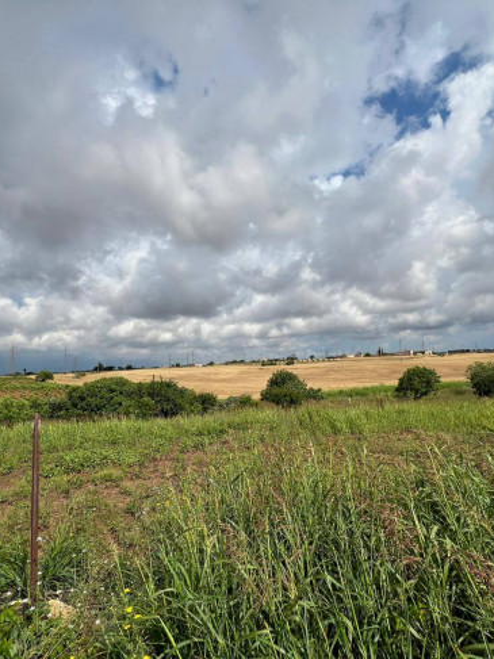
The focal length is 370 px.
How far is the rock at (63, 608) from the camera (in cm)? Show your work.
Edge pixels: (48, 609), (75, 609)
Actual size ≈ 23.9 cm
Size in the image = 75 − 48 = 27 px
Distance from the camera = focal length × actual size / size in the image = 370 × 23.9 / 27 = 327.5 cm
